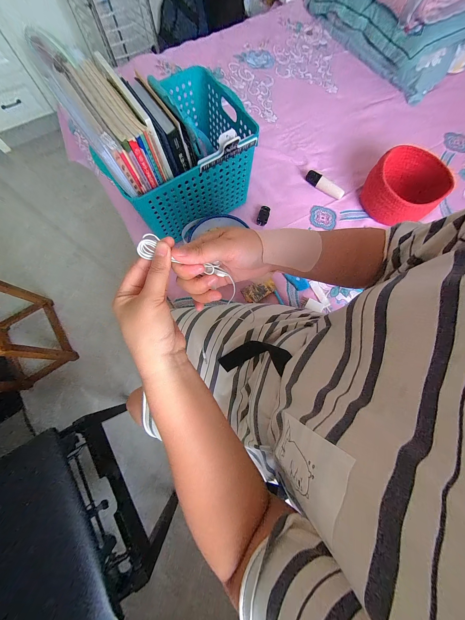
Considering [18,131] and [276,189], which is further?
[18,131]

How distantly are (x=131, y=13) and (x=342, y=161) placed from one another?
136.6cm

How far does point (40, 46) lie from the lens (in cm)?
98.7

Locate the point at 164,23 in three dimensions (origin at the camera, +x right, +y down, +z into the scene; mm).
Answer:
(-369, -1563, 1147)

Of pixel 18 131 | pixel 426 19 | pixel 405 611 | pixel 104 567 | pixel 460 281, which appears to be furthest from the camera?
pixel 18 131

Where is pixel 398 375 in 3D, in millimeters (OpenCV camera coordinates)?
(149, 59, 189)

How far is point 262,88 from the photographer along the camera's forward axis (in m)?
0.792

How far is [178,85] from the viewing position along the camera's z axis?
0.529 meters

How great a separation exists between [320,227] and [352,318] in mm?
496

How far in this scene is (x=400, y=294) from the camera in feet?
0.736

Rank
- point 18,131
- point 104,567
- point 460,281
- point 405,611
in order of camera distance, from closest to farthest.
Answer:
point 405,611 < point 460,281 < point 104,567 < point 18,131

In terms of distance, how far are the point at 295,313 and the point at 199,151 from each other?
1.432ft

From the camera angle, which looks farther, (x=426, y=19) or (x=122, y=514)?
(x=426, y=19)

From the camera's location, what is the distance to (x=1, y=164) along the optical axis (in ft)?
4.477

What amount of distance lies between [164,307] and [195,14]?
1.873m

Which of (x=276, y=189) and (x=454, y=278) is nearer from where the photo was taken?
(x=454, y=278)

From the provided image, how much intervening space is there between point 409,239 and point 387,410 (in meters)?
0.220

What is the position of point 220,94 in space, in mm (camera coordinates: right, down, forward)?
(-31, -528, 516)

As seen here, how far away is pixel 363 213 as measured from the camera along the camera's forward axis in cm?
67.5

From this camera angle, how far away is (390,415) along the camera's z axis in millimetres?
174

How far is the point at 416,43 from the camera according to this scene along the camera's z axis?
2.398 feet

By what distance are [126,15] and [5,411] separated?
2057 mm

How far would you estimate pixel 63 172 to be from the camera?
1.551 m
